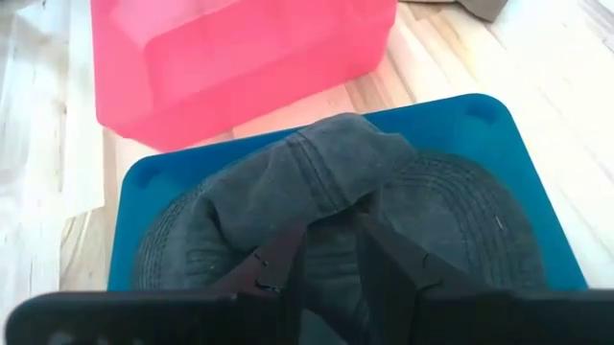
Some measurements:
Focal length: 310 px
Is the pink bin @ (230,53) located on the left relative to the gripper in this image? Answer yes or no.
yes

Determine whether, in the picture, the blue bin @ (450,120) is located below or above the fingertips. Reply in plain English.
In the picture, the blue bin @ (450,120) is above the fingertips.

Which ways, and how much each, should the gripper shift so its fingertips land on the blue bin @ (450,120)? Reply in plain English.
8.4 cm right, 1.9 cm up and 10.6 cm forward.

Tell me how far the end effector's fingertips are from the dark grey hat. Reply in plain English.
Around 2.9 cm to the dark grey hat.

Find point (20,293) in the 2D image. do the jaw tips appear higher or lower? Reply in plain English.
The jaw tips are higher in the 2D image.

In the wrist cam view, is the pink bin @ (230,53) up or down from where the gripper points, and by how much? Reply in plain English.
That's 6.2 cm up, gripper frame.

